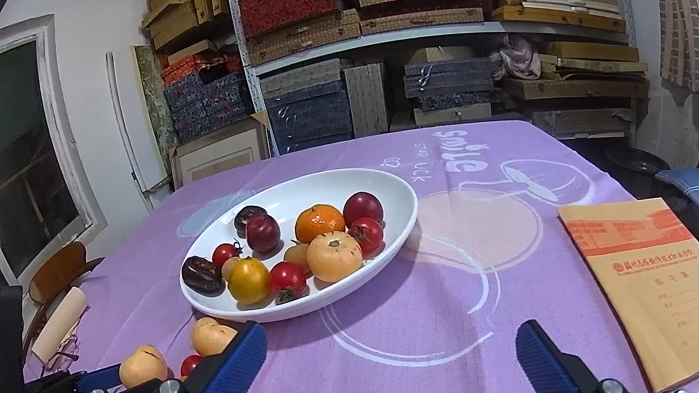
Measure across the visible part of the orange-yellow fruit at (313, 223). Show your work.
True size ≈ 4.6 cm
Opposite edges: (295, 230), (340, 213)
Apparent size = sqrt((340 - 295)^2 + (230 - 213)^2) = 48 px
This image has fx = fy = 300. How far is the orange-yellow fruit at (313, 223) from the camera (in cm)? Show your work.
Depth = focal length * true size / apparent size = 300 * 4.6 / 48 = 28.8 cm
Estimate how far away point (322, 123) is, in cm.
132.7
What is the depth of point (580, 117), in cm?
109.8
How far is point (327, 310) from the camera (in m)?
0.236
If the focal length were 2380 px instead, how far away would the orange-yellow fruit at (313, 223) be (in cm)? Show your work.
Depth = focal length * true size / apparent size = 2380 * 4.6 / 48 = 228.1 cm
